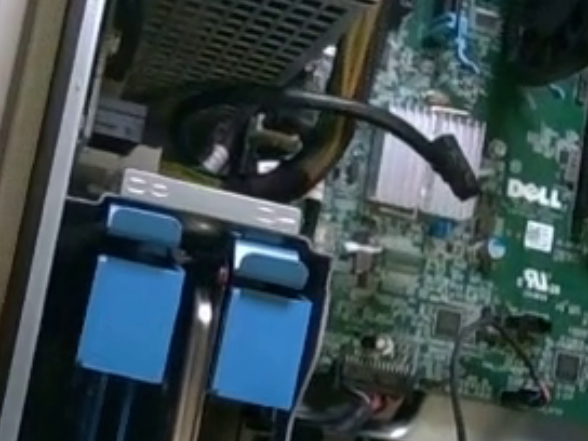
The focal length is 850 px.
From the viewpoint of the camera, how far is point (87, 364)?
185 millimetres

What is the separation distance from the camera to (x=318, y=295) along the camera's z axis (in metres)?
0.21

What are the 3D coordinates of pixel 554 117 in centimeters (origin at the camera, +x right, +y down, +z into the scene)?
(11.2, -4.4, 40.1)

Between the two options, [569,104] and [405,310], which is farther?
[569,104]

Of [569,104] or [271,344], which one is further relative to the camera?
[569,104]

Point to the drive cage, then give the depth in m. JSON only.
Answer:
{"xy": [288, 212], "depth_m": 0.207}

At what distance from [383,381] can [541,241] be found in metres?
0.10

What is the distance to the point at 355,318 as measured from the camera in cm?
35.7

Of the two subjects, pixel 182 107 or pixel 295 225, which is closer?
pixel 295 225

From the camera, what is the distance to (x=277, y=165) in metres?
0.28

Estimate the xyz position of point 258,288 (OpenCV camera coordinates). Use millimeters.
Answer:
(-9, 16, 205)

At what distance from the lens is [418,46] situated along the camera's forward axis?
382mm

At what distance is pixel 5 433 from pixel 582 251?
0.30 metres

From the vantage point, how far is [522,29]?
37.5 cm

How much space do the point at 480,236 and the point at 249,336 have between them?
20.2 cm

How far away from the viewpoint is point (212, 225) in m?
0.20

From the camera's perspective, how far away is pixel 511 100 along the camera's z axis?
39.4 centimetres

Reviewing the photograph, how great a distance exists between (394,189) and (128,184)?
0.600 ft
